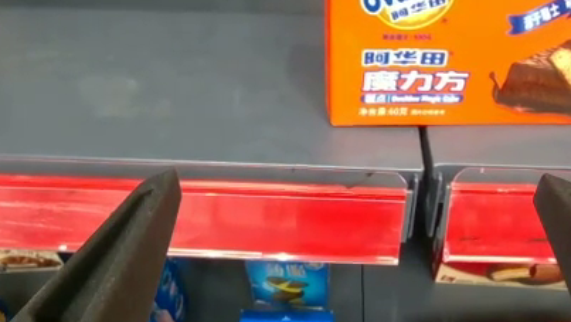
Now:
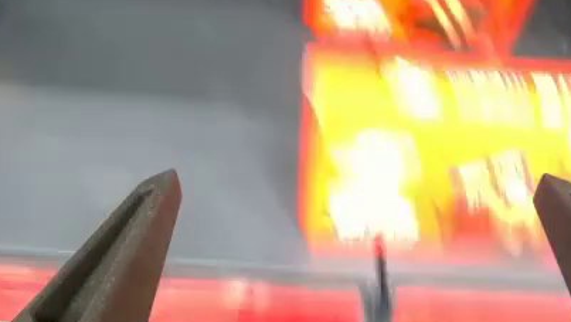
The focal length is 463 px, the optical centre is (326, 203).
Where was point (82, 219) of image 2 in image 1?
[86, 126]
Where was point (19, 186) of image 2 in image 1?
[18, 99]
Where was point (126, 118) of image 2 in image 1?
[135, 32]
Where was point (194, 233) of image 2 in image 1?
[211, 135]
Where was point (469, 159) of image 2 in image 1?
[536, 3]
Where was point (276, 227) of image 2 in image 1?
[305, 126]
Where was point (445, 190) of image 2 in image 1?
[505, 55]
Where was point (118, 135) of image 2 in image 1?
[125, 47]
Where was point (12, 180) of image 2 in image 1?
[10, 93]
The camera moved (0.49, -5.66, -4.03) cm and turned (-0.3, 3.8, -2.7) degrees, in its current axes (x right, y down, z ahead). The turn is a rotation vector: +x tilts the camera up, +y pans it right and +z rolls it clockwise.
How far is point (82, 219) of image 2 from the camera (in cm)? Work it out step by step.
Match in image 1: (86, 126)
Lens distortion: small
With the camera's turn undone = (86, 126) rotated by (0.3, -3.8, 2.7) degrees = (50, 108)
Disparity in y = 108 - 219 = -111 px
Pixels from centre = 108 - 203 = -95 px
Depth = (focal length · move down - pixels from centre · move ahead) / disparity = (463 · (-5.66) - (-95) · (-4.03)) / (-111) = (-2620.58 - 382.85) / (-111) = -3003.43 / (-111) = 27.1 cm
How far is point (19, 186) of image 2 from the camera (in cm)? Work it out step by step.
Match in image 1: (18, 99)
Lens distortion: small
With the camera's turn undone = (18, 99) rotated by (0.3, -3.8, 2.7) degrees = (-23, 76)
Disparity in y = 76 - 186 = -110 px
Pixels from centre = 76 - 203 = -127 px
Depth = (focal length · move down - pixels from centre · move ahead) / disparity = (463 · (-5.66) - (-127) · (-4.03)) / (-110) = (-2620.58 - 511.81) / (-110) = -3132.39 / (-110) = 28.5 cm
